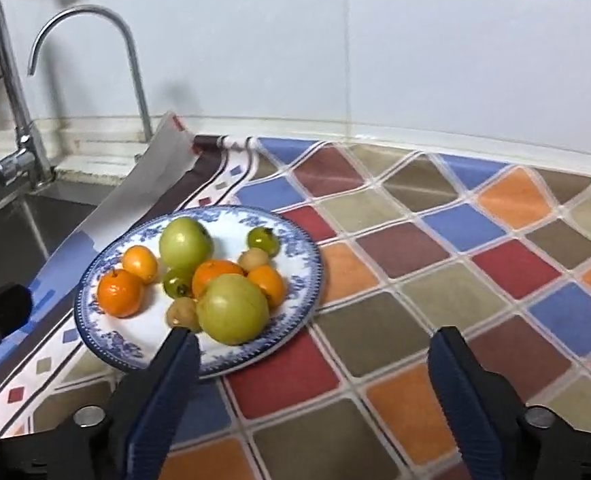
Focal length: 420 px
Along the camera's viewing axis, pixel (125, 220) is 449 millimeters out.
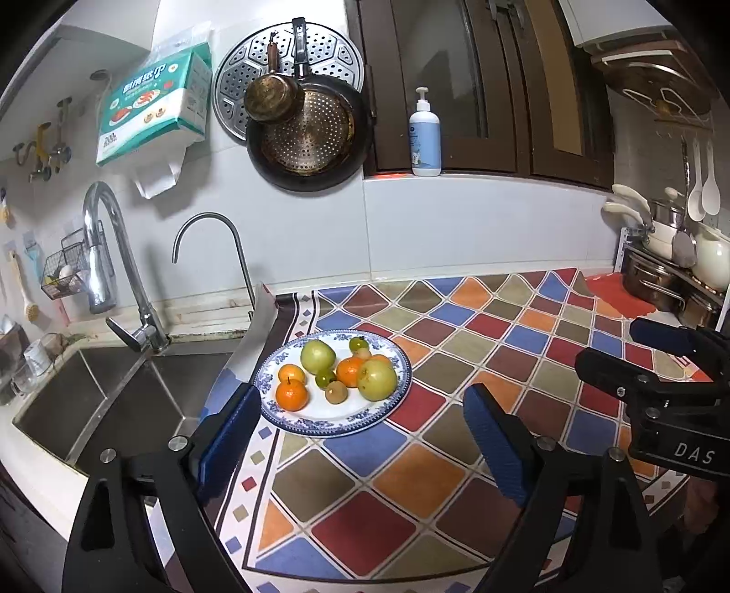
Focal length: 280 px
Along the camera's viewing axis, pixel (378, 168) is 535 millimeters out.
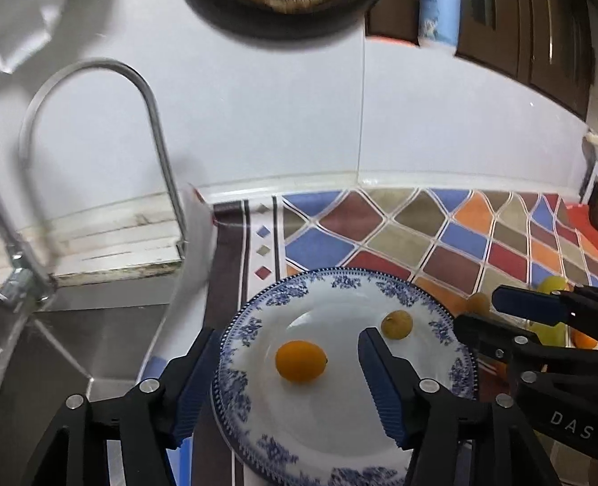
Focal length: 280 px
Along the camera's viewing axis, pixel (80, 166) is 282 millimeters out.
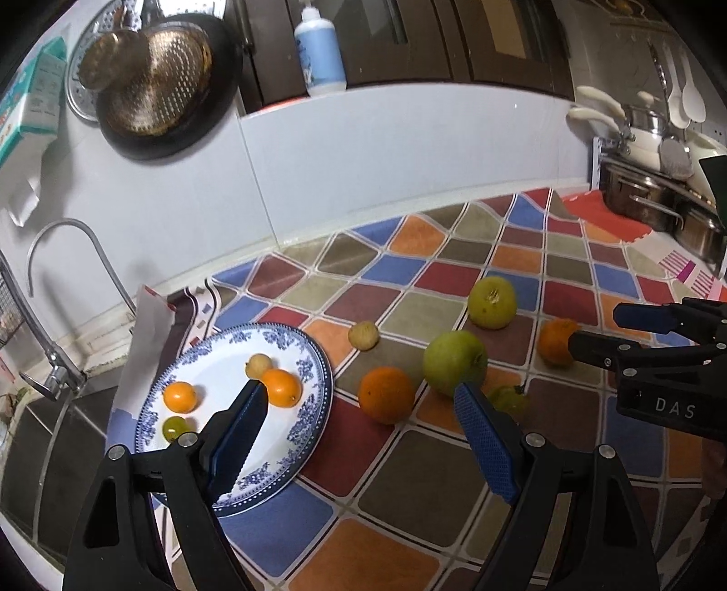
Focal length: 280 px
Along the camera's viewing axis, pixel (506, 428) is 76 millimeters out.
